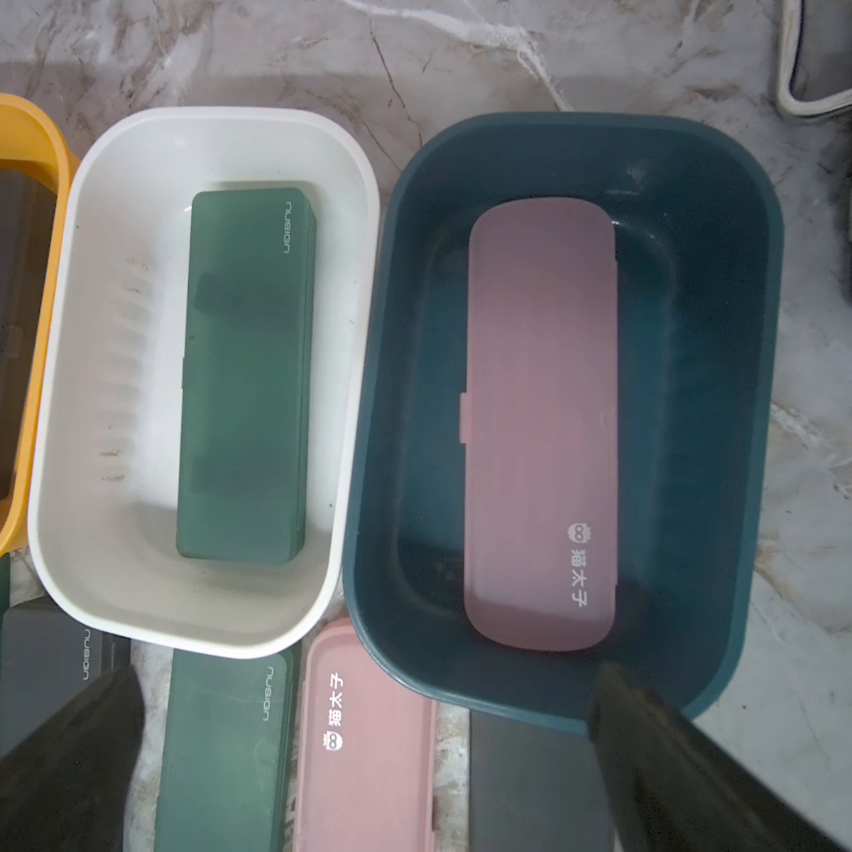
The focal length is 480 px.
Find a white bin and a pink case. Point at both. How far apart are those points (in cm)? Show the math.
White bin: pixel (116, 575), depth ≈ 26.1 cm
Pink case: pixel (537, 403), depth ≈ 24.3 cm
Gap across the image ≈ 24.0 cm
Depth gap = 26.1 - 24.3 = 1.8 cm
Distance = √(gap across the image² + depth gap²) = √(24.0² + 1.8²) = 24.1 cm
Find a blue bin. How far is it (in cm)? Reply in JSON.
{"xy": [684, 190], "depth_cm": 22.2}
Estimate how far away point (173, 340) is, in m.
0.304
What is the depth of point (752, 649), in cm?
24.9
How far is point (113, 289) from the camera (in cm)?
27.4
